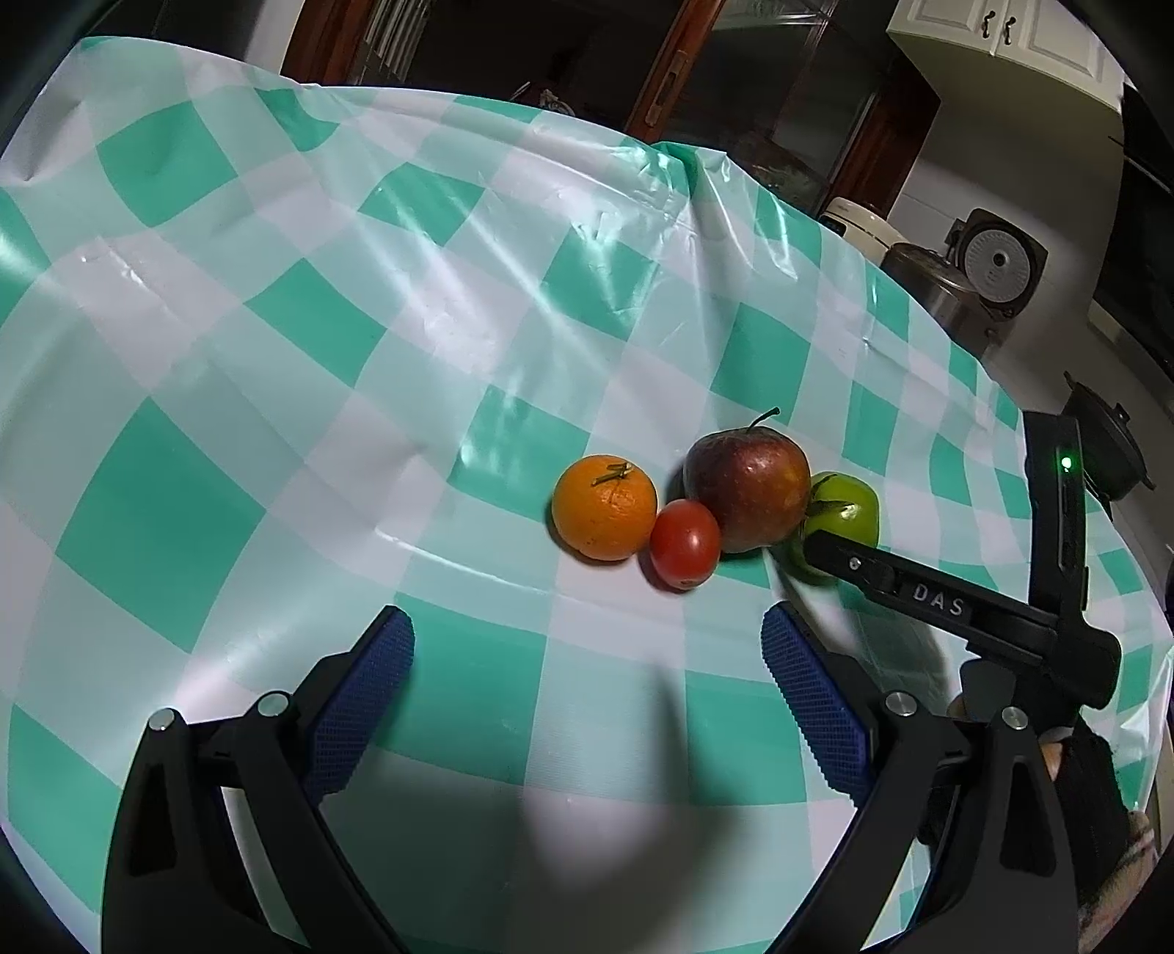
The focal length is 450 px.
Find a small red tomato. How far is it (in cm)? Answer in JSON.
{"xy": [687, 534], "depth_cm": 18.5}
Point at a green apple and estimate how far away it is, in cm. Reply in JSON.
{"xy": [841, 505], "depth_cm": 21.3}
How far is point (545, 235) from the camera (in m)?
0.226
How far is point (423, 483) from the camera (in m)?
0.178
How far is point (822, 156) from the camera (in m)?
0.996
